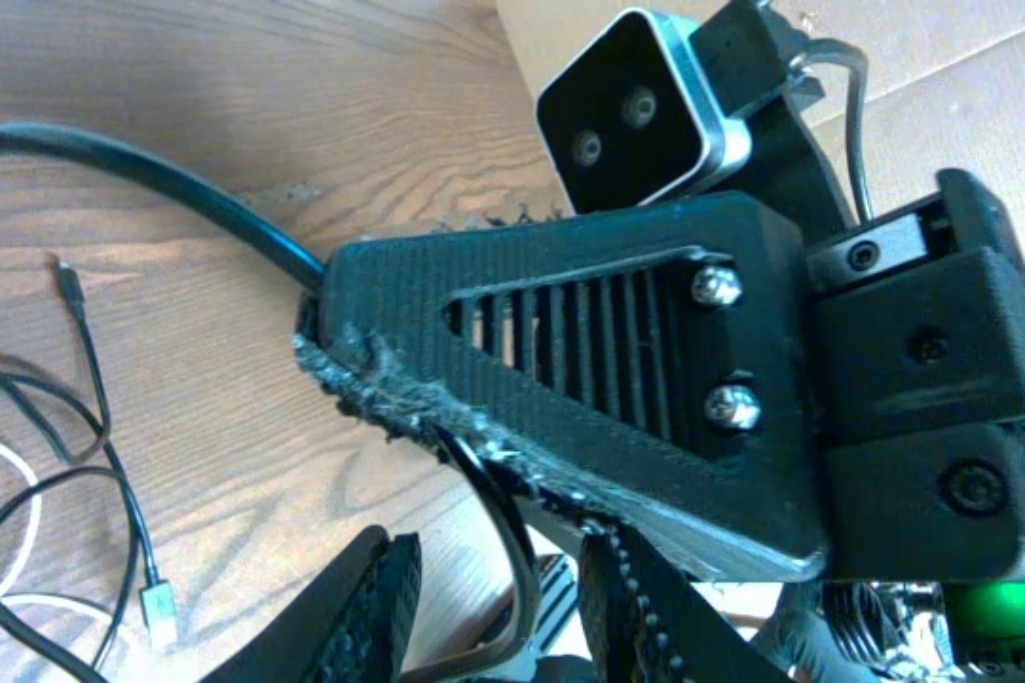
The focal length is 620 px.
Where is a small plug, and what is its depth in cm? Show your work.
Location: (158, 596)
Endpoints: (155, 586), (165, 646)
Apparent size = √((165 - 155)² + (646 - 586)²) = 61 px
Real size ≈ 3.7 cm
Distance from the camera = focal length × real size / apparent size = 620 × 3.7 / 61 = 37.6 cm
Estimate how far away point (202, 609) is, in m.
0.391
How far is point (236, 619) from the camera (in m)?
0.406
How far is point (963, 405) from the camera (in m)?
0.088
